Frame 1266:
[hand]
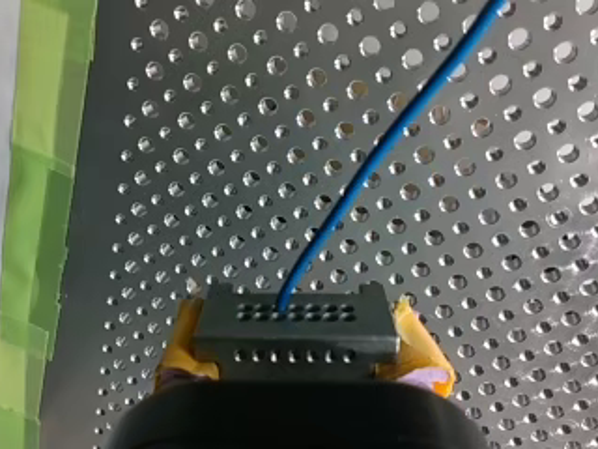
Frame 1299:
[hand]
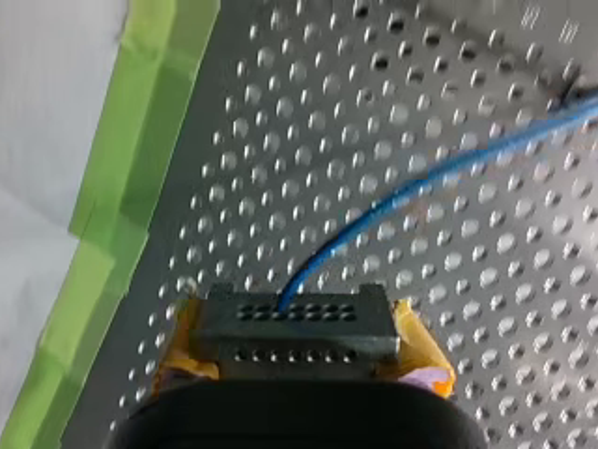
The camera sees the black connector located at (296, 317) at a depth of twelve centimetres.
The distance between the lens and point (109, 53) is thirty-three centimetres.
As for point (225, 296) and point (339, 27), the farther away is point (339, 27).
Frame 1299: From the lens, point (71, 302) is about thirty-six centimetres away.
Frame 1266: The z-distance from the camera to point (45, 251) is thirty-five centimetres.
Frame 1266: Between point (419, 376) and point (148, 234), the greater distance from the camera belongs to point (148, 234).
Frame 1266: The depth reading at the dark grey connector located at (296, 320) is twelve centimetres.
